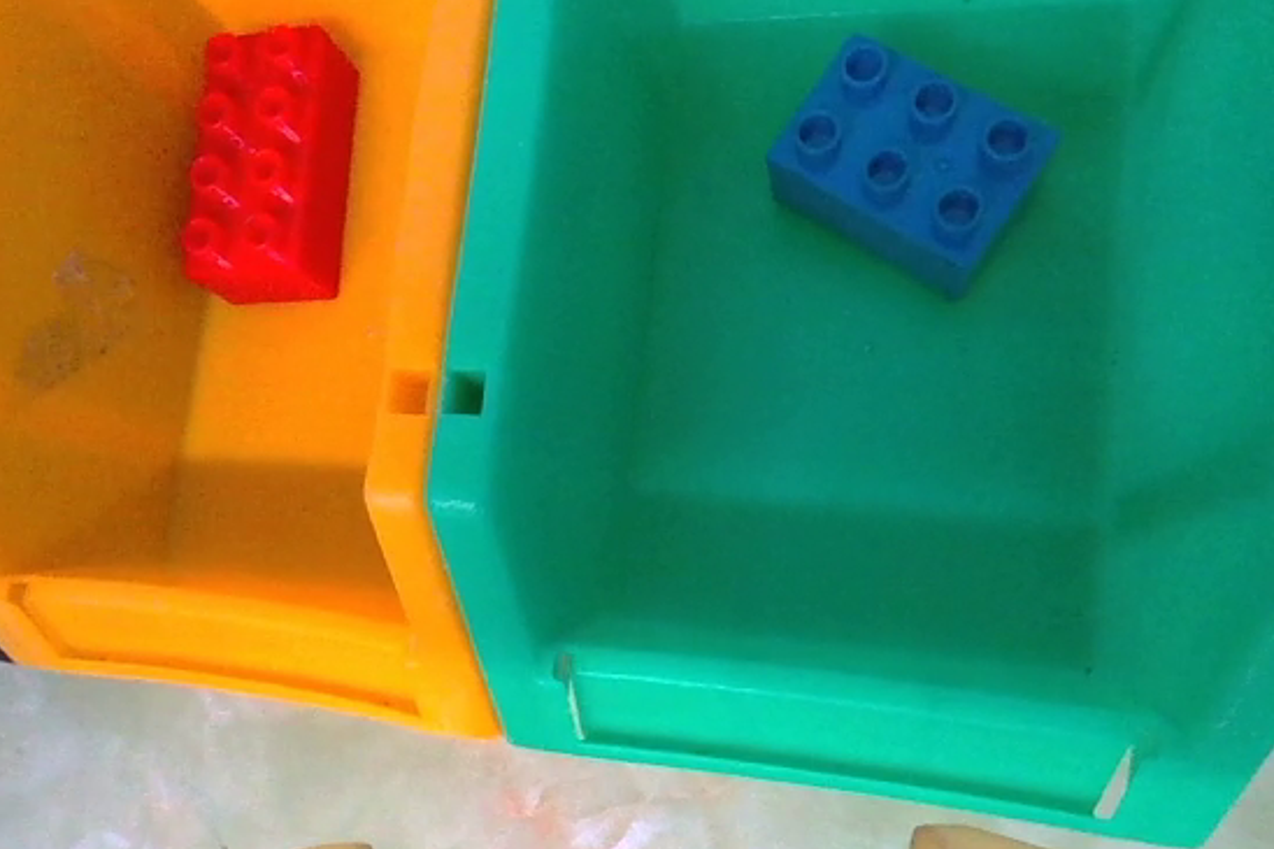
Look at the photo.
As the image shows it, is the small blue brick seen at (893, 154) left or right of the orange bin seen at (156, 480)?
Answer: Right.
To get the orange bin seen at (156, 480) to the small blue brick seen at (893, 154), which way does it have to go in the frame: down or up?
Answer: Up.
